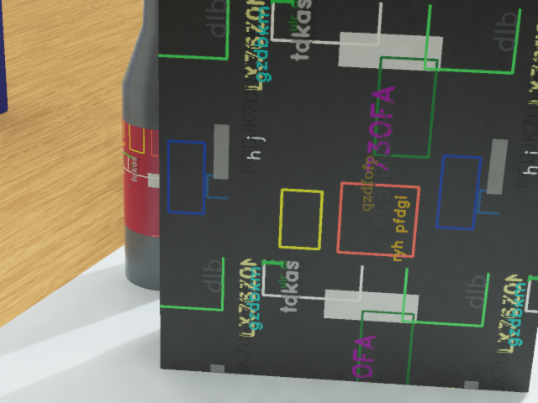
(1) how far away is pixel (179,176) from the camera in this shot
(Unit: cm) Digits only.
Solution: 61
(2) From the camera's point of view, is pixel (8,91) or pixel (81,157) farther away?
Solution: pixel (8,91)
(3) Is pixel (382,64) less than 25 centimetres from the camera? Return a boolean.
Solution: False
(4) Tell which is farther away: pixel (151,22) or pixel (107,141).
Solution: pixel (107,141)
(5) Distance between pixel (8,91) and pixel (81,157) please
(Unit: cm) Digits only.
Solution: 69
